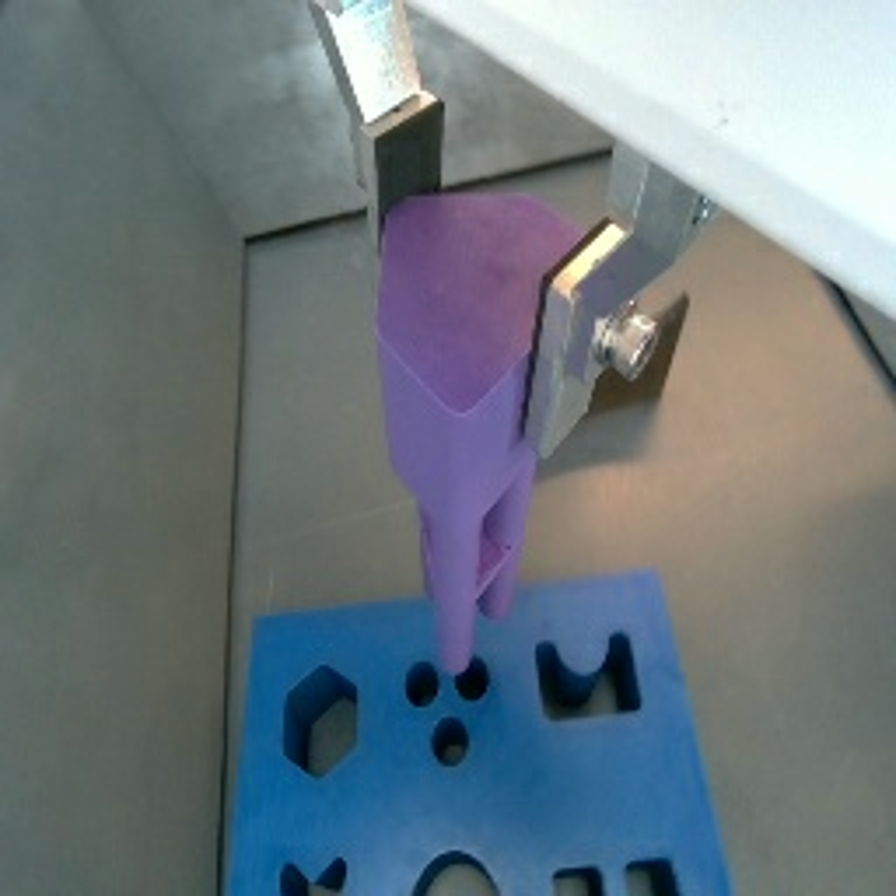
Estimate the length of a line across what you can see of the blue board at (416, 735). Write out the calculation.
Actual size: about 22.7 cm
Opposite edges: (246, 735), (694, 735)
Size in pixels = 694 - 246 = 448 px
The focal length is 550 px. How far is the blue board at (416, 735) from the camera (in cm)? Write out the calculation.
Depth = focal length * actual size / size in pixels = 550 * 22.7 / 448 = 27.9 cm
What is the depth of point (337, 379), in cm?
45.0
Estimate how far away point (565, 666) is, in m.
0.290
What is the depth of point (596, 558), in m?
0.366
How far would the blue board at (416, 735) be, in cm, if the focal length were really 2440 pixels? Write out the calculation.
Depth = focal length * actual size / size in pixels = 2440 * 22.7 / 448 = 123.6 cm
